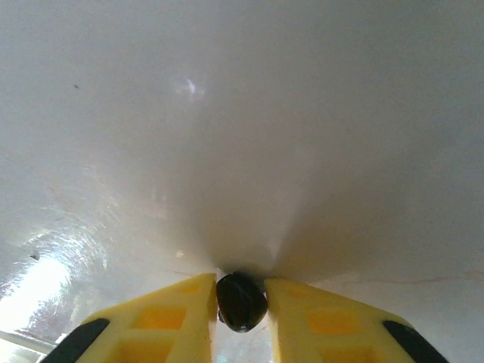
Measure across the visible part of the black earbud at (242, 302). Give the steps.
Actual size ≈ 1.8 cm
Opposite edges: (240, 271), (244, 332)
Apparent size = √((244 - 240)² + (332 - 271)²) = 61 px
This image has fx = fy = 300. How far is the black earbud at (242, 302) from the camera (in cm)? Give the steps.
Depth = focal length × actual size / apparent size = 300 × 1.8 / 61 = 8.9 cm
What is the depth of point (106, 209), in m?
0.082
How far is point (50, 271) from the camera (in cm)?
13.0
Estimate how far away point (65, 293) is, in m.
0.147
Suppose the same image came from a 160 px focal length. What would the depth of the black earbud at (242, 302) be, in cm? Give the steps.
Depth = focal length × actual size / apparent size = 160 × 1.8 / 61 = 4.7 cm
